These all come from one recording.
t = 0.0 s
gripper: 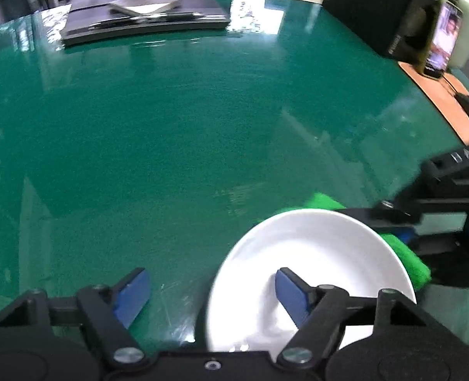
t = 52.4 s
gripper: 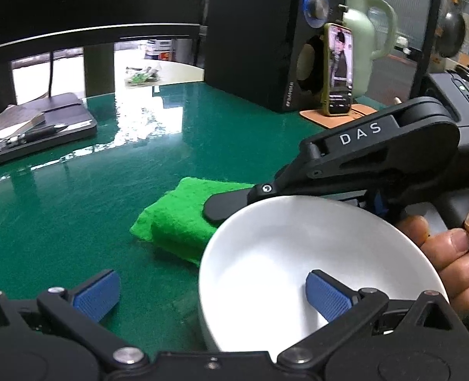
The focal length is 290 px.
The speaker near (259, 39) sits 41 centimeters from the camera.
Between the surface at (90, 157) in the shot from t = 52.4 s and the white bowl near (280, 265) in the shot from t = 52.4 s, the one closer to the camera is the white bowl near (280, 265) in the shot from t = 52.4 s.
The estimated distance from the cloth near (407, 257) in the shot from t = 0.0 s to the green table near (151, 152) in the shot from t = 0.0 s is 20 centimeters.
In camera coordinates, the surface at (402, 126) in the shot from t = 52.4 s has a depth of 12 centimeters.
